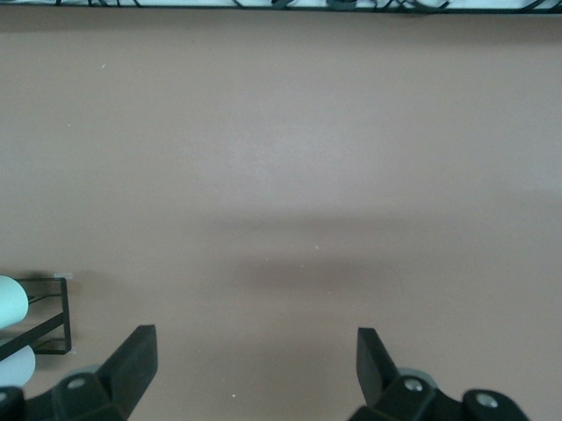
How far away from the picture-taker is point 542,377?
0.576 m

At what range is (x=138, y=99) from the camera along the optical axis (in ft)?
1.800

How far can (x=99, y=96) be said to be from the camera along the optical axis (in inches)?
21.64

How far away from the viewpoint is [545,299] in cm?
56.4

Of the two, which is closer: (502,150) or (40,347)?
(502,150)

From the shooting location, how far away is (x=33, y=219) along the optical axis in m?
0.571

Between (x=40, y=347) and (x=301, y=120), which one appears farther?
(x=40, y=347)

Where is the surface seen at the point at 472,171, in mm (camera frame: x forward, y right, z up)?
(547, 307, 66)

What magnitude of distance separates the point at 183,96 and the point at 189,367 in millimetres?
459

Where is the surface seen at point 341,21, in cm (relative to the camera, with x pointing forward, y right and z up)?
(53.0, 9.1, 30.0)

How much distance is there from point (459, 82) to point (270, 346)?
53.3 centimetres

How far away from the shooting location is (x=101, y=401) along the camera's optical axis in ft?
0.328

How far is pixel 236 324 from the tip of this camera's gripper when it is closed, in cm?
44.1

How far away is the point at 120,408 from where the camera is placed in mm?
116

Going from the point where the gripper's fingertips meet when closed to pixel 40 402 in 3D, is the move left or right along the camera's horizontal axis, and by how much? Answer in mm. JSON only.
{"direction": "left", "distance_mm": 64}

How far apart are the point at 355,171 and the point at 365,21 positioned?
0.772 feet

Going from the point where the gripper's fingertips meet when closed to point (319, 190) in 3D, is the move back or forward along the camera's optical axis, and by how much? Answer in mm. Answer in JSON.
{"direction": "forward", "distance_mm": 392}

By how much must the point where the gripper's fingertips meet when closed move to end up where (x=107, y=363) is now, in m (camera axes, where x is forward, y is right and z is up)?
(-0.046, -0.050, 0.007)

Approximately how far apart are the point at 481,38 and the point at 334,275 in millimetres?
444

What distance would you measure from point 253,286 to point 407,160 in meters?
0.327

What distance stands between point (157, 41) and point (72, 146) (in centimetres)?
22.1

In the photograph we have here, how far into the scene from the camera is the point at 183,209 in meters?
0.564

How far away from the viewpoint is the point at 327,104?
543mm

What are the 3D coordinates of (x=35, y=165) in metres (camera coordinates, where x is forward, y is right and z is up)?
(0.562, -0.414, 0.078)
